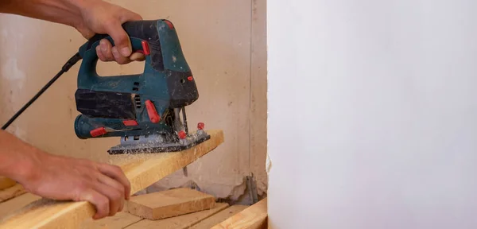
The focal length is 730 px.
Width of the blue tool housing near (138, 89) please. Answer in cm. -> It's about 22.8 centimeters across.
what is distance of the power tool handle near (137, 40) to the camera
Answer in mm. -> 1244 millimeters or so.
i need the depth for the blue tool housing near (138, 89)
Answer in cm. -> Somewhere near 127.6 centimeters.
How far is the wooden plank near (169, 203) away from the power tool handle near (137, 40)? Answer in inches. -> Roughly 16.2 inches.
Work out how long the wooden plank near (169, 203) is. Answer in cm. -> close to 18.6 centimeters
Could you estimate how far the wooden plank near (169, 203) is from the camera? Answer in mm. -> I'd estimate 1509 millimeters.
